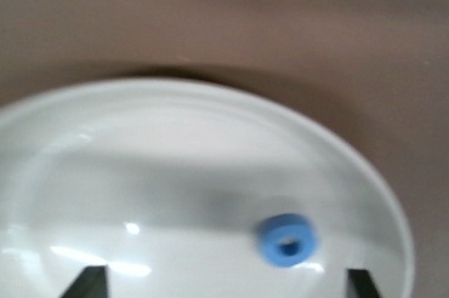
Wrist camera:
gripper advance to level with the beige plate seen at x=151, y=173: 0.031 meters.
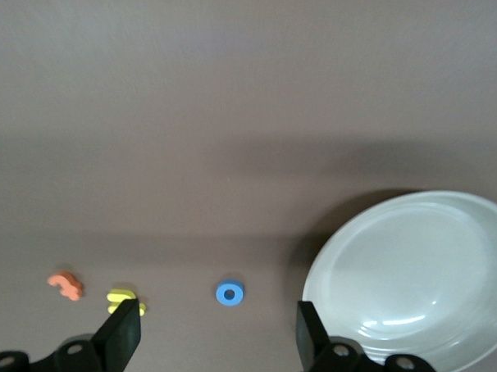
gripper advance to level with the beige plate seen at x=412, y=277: 0.125 meters.
